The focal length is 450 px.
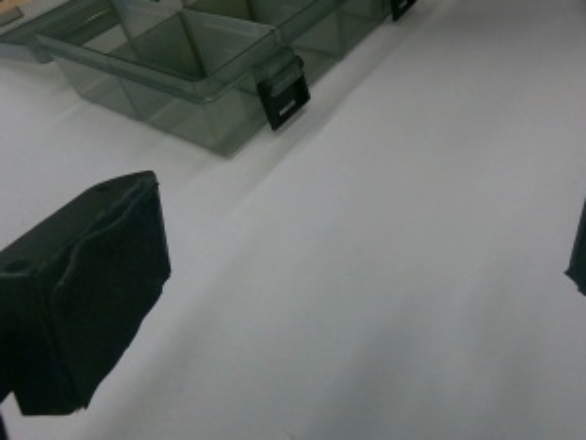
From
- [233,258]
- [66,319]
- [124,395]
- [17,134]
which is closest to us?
[66,319]

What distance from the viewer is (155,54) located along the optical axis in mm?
230

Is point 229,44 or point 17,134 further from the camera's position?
point 17,134

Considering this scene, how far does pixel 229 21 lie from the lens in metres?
0.215

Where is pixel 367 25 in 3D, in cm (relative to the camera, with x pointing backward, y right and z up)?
(-25.8, 4.4, 11.5)

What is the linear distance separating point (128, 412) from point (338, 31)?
20.1 cm

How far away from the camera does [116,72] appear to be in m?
0.211

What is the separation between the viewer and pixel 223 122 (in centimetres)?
20.0

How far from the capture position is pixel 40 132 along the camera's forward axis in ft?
0.843

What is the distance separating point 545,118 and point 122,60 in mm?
194

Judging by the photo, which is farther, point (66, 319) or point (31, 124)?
point (31, 124)

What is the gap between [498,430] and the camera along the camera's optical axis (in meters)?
0.116

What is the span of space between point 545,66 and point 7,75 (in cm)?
33.4

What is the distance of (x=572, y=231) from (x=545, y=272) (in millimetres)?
22

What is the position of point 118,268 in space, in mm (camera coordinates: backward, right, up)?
(-82, -30, -8)

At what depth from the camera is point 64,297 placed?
7.0cm

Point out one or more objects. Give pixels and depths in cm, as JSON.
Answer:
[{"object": "black latch", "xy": [282, 91], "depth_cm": 20.7}]

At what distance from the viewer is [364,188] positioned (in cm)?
18.4
